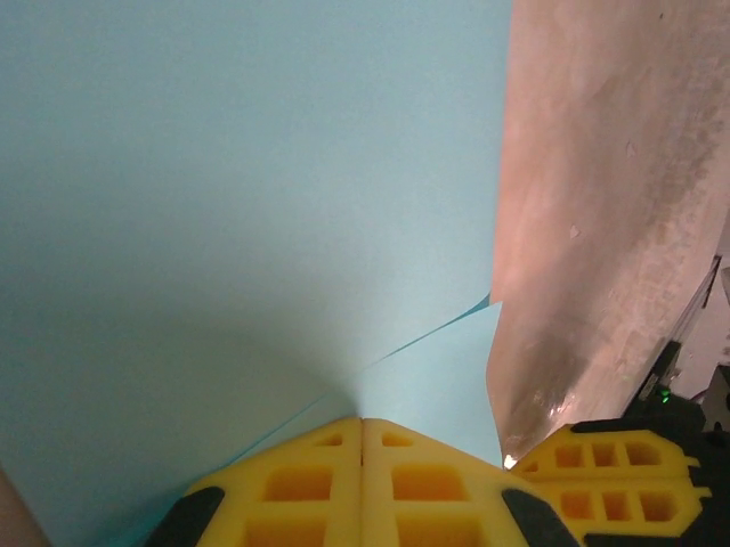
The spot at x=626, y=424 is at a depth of 6.5 inches.
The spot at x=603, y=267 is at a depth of 7.8 inches.
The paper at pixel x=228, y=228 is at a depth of 2.4 inches.
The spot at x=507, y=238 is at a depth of 4.8 inches.
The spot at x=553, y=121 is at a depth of 4.8 inches.
